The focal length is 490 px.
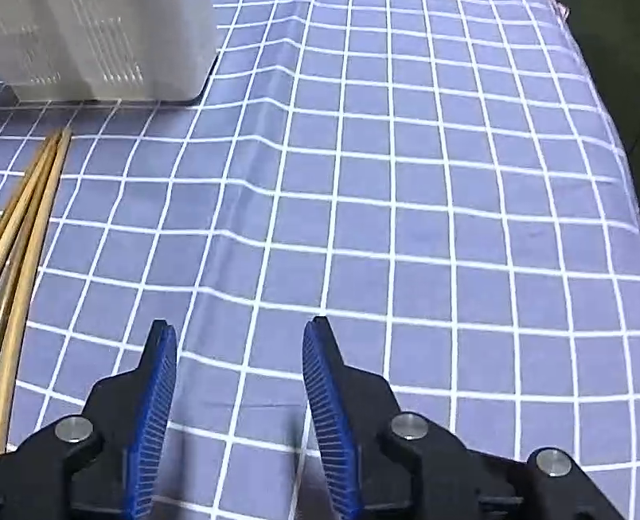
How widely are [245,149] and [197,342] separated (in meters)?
0.10

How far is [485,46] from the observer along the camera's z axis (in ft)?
0.91

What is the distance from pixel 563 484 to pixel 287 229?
0.523 ft

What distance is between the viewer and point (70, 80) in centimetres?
24.1

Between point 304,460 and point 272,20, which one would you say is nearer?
point 304,460

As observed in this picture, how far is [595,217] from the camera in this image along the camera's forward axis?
210 mm

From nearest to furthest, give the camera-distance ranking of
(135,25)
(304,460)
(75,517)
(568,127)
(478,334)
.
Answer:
(75,517) < (304,460) < (478,334) < (135,25) < (568,127)

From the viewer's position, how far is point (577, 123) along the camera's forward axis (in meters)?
0.24

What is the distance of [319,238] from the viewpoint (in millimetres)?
208

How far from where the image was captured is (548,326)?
185 millimetres

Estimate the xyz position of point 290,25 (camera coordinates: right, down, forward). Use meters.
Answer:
(-0.015, -0.147, 0.284)

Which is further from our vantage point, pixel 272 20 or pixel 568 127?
pixel 272 20

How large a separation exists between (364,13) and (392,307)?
20.9cm

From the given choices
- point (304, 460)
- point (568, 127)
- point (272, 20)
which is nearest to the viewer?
point (304, 460)

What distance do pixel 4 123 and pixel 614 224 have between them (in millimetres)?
352

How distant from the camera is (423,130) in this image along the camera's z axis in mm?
239

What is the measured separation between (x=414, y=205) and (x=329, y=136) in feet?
0.19

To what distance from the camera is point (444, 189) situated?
220 mm

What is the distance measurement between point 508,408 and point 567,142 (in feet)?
0.48

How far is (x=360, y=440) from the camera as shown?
8.0cm

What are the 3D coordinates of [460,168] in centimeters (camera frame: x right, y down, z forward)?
(6.8, -4.2, 22.7)

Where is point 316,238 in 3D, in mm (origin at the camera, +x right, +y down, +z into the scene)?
(-1, -9, 208)

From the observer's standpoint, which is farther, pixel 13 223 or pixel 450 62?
pixel 450 62
